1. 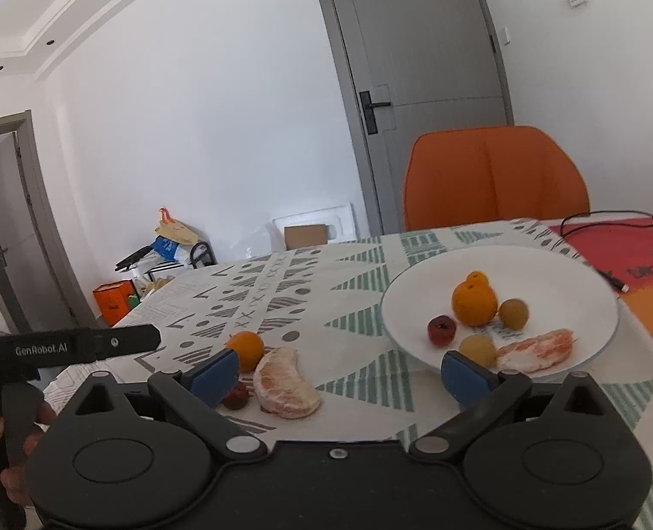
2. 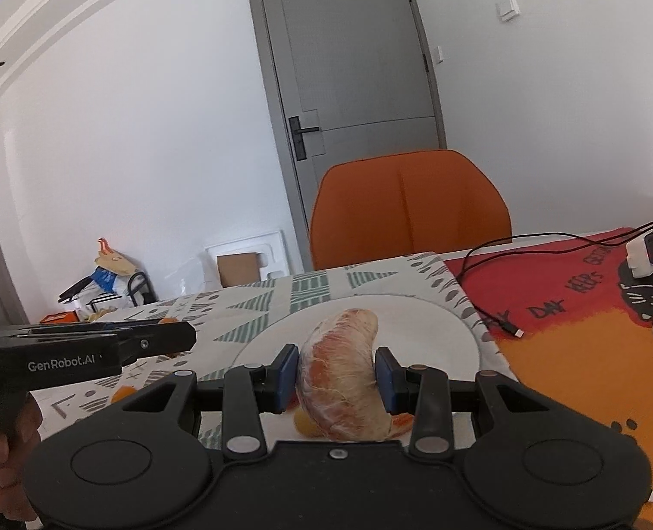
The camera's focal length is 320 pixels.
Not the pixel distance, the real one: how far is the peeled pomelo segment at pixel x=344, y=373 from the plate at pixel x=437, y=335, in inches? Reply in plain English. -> It's about 6.8 inches.
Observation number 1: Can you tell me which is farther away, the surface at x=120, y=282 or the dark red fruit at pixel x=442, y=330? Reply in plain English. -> The surface at x=120, y=282, I'd say.
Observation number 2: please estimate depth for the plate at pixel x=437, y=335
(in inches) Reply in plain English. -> 10.4 inches.
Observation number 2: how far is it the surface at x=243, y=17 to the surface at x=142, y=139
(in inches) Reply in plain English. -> Around 35.0 inches, point to point.
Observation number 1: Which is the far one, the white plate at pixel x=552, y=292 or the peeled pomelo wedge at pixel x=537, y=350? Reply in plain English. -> The farther one is the white plate.
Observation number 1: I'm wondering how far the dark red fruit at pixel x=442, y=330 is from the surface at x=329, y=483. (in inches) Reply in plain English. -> 8.2 inches or so.
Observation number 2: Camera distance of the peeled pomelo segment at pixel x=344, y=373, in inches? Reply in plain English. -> About 4.6 inches from the camera.
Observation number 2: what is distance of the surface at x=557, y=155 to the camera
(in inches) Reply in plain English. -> It's 27.3 inches away.
